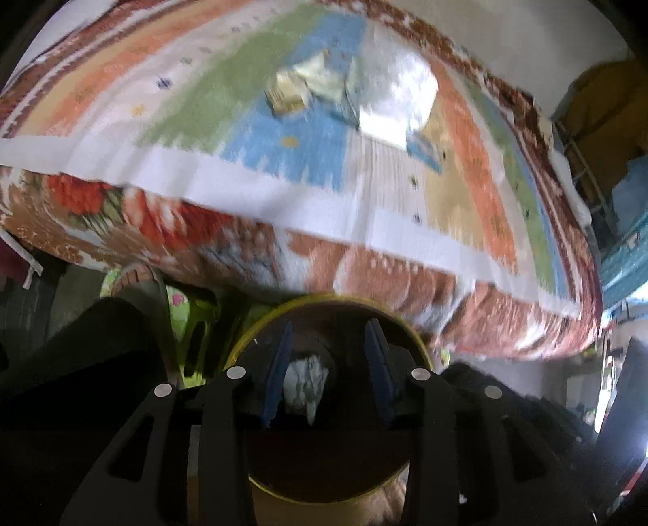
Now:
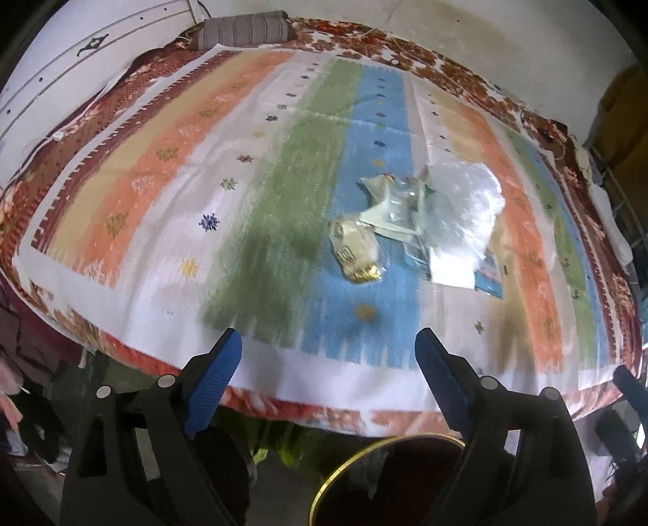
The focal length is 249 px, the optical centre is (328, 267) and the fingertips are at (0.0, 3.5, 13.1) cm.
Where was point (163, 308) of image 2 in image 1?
[105, 139]
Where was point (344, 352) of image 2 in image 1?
[262, 164]
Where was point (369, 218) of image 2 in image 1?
[301, 71]
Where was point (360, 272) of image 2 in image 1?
[287, 106]
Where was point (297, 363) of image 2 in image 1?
[213, 168]
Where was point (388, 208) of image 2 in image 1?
[321, 67]
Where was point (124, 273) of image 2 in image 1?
[80, 122]
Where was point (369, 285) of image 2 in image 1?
[297, 123]
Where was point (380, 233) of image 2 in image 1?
[313, 90]
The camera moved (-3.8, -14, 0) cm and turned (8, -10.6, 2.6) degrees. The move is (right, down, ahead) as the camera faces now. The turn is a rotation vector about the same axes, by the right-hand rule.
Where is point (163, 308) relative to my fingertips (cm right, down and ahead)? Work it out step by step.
In image 1: (105, 139)
Lens distortion: too large to triangulate
Depth ≈ 20.6 cm
Right of the camera ≈ -16.4 cm
Down from the camera ≈ 4.1 cm
From the fingertips = (right, down, depth) - fingertips = (-16.4, 4.1, 20.6) - (0.0, 3.5, 13.1) = (-16.4, 0.6, 7.5) cm
Would the fingertips close on that exact spot? no
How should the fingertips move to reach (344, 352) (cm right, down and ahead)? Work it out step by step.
In image 1: (262, 164)
Lens distortion: too large to triangulate
Depth ≈ 22.3 cm
Right of the camera ≈ 1.5 cm
Down from the camera ≈ 7.9 cm
From the fingertips = (right, down, depth) - fingertips = (1.5, 7.9, 22.3) - (0.0, 3.5, 13.1) = (1.5, 4.4, 9.2) cm
Would the fingertips close on that exact spot? no
